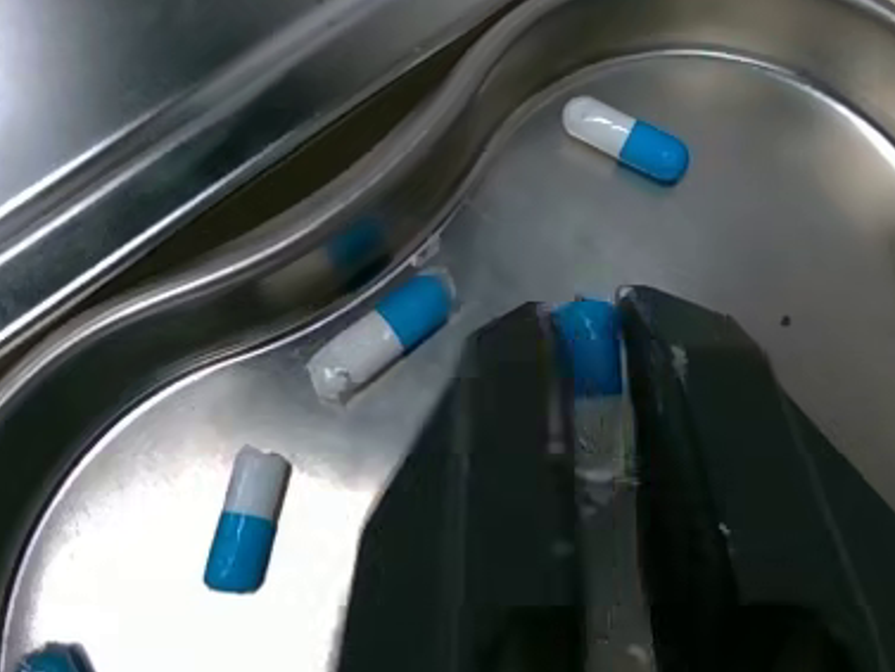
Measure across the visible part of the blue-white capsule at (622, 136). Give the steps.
True span ~ 2.2 cm
Edges: (565, 108), (686, 168)
Apparent span = sqrt((686 - 565)**2 + (168 - 108)**2) = 135 px
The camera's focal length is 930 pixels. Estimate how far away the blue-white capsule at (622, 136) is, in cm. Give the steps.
Distance = focal length * true span / apparent span = 930 * 2.2 / 135 = 15.2 cm
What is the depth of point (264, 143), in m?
0.13
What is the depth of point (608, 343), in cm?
11.6
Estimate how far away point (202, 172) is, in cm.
12.3
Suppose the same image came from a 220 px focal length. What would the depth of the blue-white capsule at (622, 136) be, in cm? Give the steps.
Distance = focal length * true span / apparent span = 220 * 2.2 / 135 = 3.6 cm
